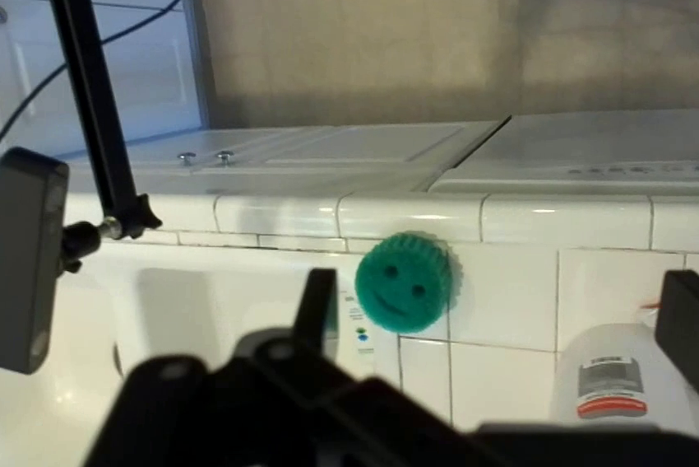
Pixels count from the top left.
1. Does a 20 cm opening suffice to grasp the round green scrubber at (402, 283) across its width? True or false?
true
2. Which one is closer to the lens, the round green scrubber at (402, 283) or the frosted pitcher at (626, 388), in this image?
the frosted pitcher
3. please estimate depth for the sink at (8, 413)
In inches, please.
45 in
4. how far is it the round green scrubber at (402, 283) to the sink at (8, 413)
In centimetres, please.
96 cm
